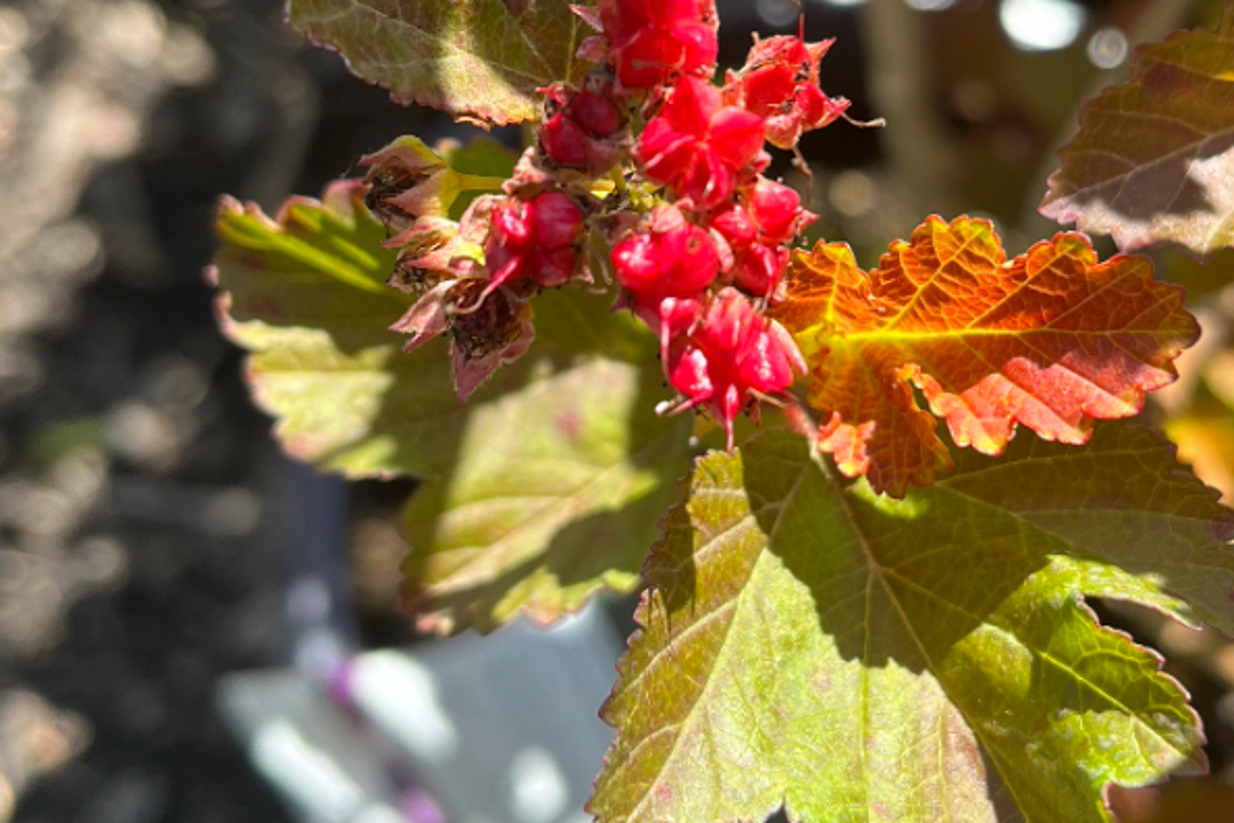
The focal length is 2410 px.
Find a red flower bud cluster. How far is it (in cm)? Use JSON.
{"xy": [630, 198], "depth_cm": 17.4}
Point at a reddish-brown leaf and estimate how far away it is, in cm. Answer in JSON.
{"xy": [975, 343], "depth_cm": 18.2}
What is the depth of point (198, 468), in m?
0.396
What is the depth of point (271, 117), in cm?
43.2
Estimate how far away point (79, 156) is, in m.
0.423
